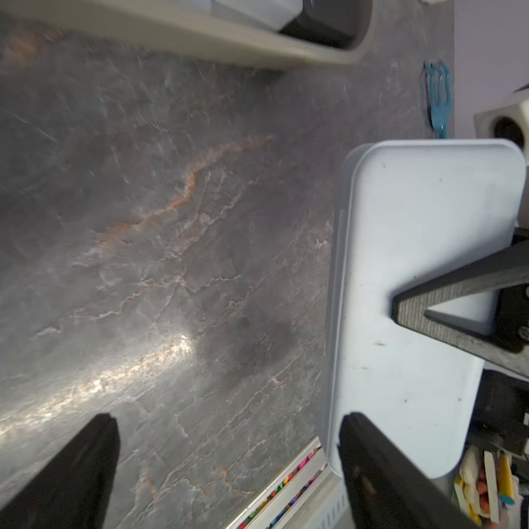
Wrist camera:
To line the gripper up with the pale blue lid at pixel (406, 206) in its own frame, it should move 0.088 metres right and 0.045 metres up.
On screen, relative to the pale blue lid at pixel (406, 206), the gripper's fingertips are lower.
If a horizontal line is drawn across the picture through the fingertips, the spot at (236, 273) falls above it.
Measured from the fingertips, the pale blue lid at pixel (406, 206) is 0.124 metres away.
